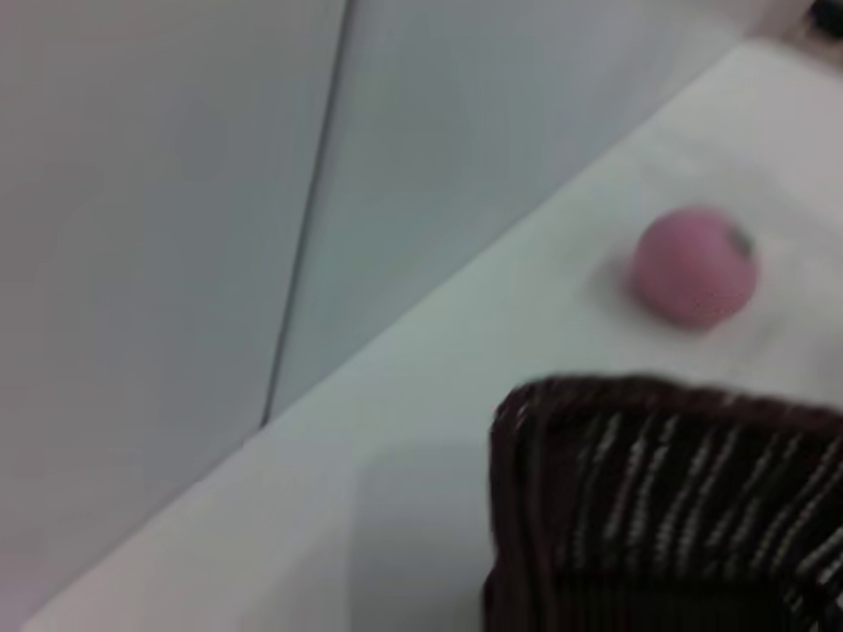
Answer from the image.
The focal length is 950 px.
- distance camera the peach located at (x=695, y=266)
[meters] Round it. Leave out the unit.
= 0.49
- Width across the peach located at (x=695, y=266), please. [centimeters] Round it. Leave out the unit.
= 6
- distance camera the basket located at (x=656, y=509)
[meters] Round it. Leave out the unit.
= 0.38
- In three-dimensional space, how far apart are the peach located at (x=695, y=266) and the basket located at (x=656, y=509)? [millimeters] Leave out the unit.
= 152
